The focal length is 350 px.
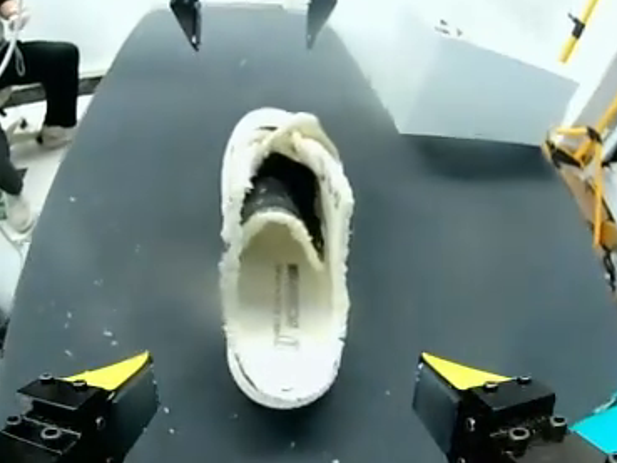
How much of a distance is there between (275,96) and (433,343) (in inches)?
13.32

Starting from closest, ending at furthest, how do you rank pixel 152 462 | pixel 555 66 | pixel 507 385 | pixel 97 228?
pixel 507 385 → pixel 152 462 → pixel 97 228 → pixel 555 66

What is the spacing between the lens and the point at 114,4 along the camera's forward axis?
1.104 m

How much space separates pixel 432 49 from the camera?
0.328 meters

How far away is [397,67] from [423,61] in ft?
0.203

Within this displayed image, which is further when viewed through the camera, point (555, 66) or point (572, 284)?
point (555, 66)

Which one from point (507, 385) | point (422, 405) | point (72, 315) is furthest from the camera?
point (72, 315)

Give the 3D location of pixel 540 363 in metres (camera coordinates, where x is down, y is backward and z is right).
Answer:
(0.126, -0.271, 0.227)

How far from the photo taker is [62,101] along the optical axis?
1087mm

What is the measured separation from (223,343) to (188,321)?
0.031m

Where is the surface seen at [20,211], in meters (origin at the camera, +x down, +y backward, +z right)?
(-0.082, -0.994, -1.065)

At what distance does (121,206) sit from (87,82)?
1615 millimetres

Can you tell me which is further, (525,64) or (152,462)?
(525,64)

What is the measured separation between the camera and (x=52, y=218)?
0.894ft

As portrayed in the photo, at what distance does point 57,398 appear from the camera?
0.059m

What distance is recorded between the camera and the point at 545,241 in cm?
36.5

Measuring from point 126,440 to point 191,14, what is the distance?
0.266 meters

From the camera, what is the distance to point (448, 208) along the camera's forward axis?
36.2 cm

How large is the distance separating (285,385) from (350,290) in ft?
0.364

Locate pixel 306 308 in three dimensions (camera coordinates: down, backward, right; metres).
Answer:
(0.052, -0.238, -0.001)

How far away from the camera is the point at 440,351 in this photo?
0.874 feet

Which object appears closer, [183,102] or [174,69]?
[183,102]

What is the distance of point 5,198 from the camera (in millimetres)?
948
